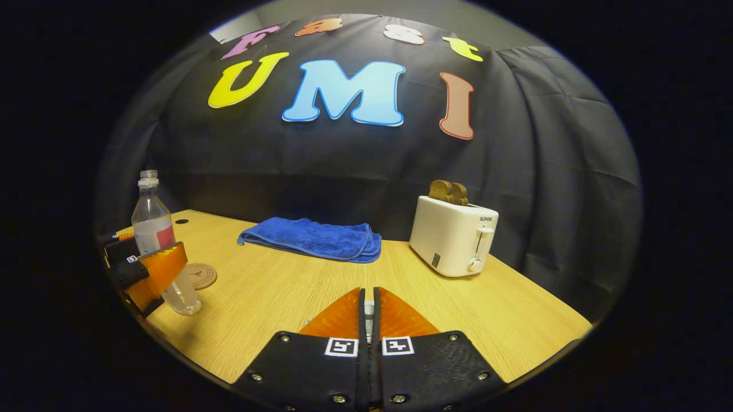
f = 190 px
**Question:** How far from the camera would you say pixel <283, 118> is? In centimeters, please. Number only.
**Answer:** 42.5

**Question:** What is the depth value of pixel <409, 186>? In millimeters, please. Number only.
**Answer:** 508

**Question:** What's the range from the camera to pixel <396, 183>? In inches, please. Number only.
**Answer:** 19.8

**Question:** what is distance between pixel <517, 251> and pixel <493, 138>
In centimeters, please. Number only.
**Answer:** 46.7

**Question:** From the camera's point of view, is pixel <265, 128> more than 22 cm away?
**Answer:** Yes.

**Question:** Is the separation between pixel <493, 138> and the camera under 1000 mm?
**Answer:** Yes.

